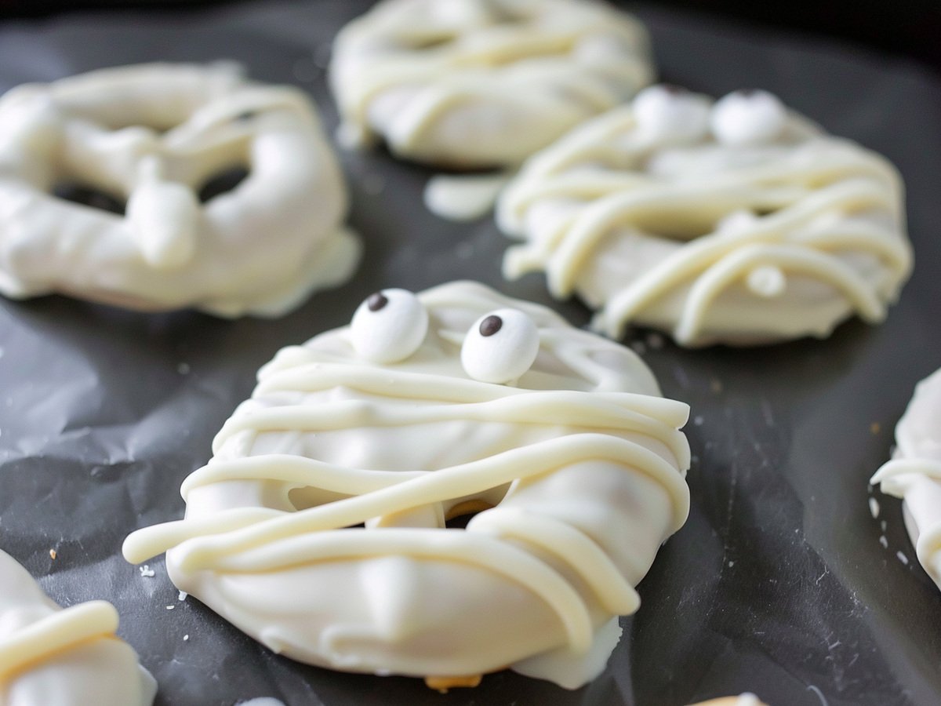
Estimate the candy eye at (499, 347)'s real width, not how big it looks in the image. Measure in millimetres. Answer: 11
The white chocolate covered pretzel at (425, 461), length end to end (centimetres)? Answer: 7.2
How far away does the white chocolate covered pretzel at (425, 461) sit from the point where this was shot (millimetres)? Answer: 171
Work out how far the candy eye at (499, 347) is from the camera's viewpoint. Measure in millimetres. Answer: 174
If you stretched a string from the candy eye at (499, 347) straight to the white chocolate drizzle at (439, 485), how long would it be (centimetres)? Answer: 2.1
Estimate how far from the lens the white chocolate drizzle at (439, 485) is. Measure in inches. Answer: 6.5
